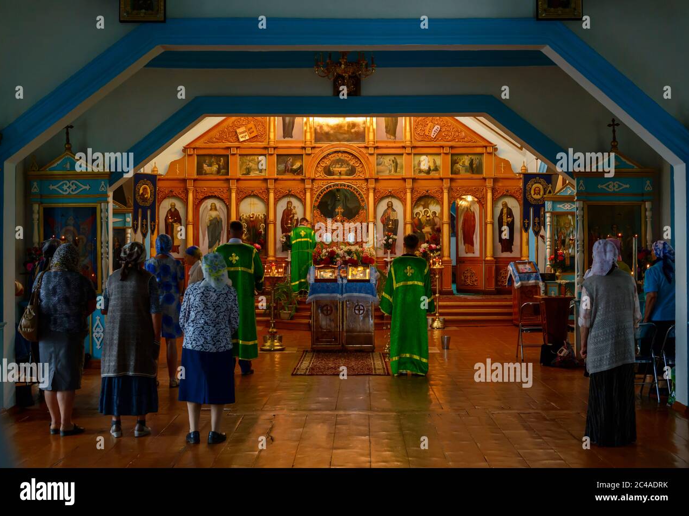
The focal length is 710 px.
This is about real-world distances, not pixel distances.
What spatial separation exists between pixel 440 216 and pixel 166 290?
12527 millimetres

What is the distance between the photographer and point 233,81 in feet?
32.3

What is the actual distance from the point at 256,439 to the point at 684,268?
425cm

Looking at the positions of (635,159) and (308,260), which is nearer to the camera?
(635,159)

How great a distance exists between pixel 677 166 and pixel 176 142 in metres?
14.7

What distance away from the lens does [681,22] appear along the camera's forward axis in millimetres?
6831

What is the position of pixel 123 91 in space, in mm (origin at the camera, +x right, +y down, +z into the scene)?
(-3006, -2274, 9654)

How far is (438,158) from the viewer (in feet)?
62.6

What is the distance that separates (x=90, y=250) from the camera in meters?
9.13

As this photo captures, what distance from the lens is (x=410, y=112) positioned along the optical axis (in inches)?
396

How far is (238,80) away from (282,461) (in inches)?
249

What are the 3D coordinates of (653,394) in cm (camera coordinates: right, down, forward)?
(328, 145, 751)

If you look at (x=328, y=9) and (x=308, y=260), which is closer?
(x=328, y=9)

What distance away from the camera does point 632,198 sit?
896cm

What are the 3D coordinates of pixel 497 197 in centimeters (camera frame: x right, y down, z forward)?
(407, -161, 1886)

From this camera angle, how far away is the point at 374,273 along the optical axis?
10735 millimetres

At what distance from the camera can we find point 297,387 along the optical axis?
7.88 metres

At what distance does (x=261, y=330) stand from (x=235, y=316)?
29.7 ft

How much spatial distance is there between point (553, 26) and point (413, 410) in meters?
3.82

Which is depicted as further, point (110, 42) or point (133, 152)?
point (133, 152)

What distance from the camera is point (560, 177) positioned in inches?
497
